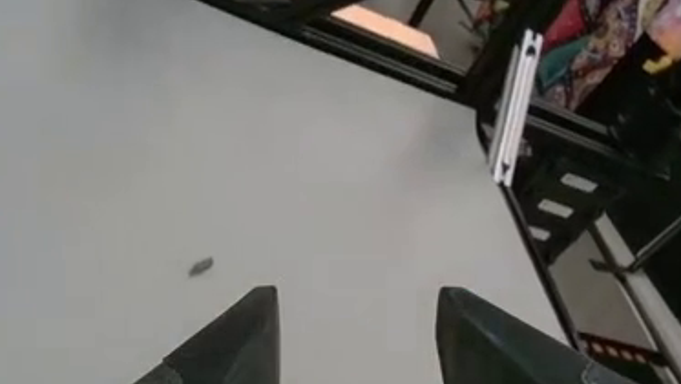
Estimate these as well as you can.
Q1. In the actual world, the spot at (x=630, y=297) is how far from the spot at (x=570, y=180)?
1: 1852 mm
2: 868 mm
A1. 1

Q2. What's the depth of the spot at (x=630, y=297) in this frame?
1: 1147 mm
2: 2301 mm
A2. 2

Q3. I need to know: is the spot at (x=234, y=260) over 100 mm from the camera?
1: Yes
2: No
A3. 1

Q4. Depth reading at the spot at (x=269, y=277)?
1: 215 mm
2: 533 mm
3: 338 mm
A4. 3

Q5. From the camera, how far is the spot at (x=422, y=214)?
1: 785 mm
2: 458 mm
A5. 2

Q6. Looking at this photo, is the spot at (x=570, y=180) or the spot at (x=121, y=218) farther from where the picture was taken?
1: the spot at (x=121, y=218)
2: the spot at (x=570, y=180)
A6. 2

